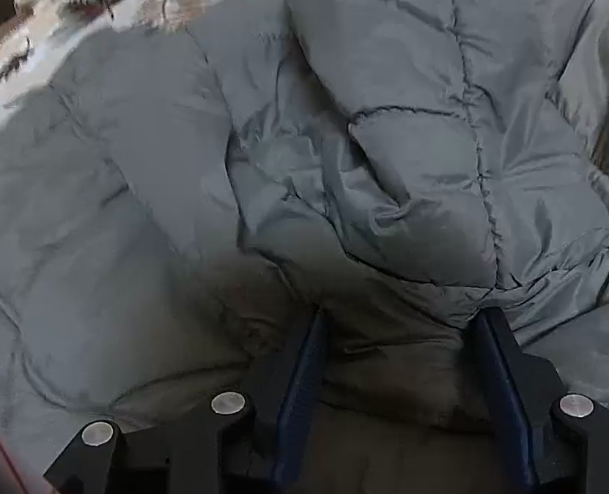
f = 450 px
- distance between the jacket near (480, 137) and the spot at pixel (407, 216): 27 mm.
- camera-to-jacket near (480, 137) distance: 97 mm.
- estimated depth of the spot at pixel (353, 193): 102 mm.
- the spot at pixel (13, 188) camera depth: 184 mm.
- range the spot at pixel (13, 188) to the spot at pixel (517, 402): 220 mm.
